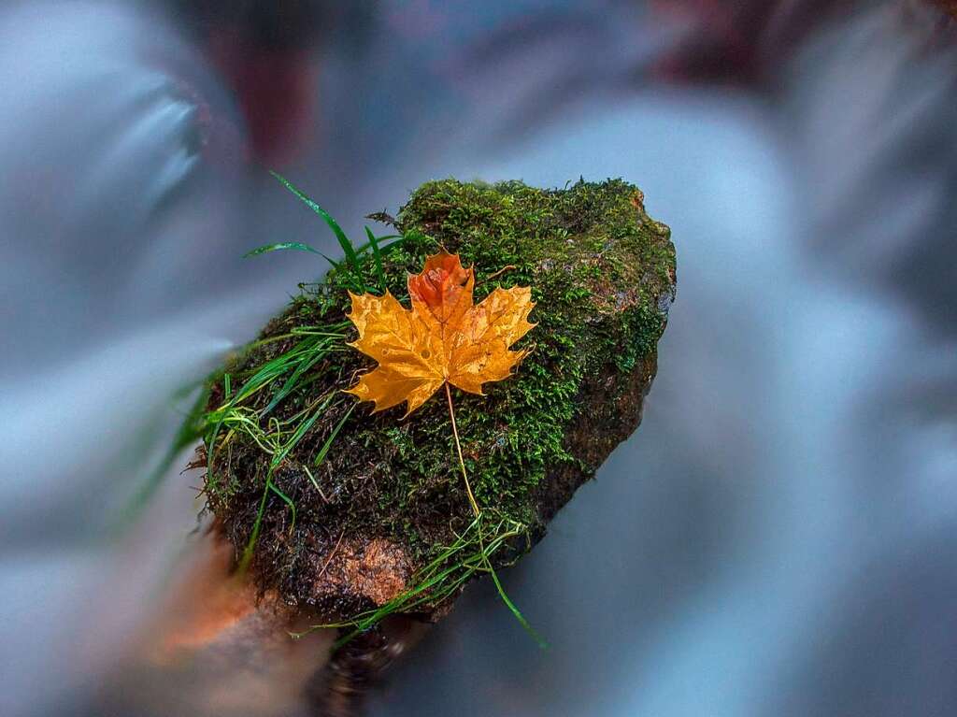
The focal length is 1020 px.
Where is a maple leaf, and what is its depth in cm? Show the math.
Position in the image: (437, 336)
Edge pixels: (348, 392), (533, 304)
Span in the image = √((533 - 348)² + (392 - 304)²) = 205 px
Real span ≈ 10.9 cm
Distance from the camera = focal length × real span / span in the image = 1020 × 10.9 / 205 = 54.2 cm
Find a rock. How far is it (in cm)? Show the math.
Position in the image: (411, 460)
Edge pixels: (250, 570), (656, 222)
Span in the image = √((656 - 250)² + (570 - 222)²) = 535 px
Real span ≈ 29.5 cm
Distance from the camera = focal length × real span / span in the image = 1020 × 29.5 / 535 = 56.2 cm
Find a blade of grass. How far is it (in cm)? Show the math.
Position in the image: (328, 222)
Edge pixels: (275, 171), (364, 289)
Span in the image = √((364 - 275)² + (289 - 171)²) = 148 px
Real span ≈ 8.1 cm
Distance from the camera = focal length × real span / span in the image = 1020 × 8.1 / 148 = 55.8 cm
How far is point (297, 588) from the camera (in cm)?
54.3
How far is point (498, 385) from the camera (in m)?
0.560
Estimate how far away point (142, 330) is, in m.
0.754
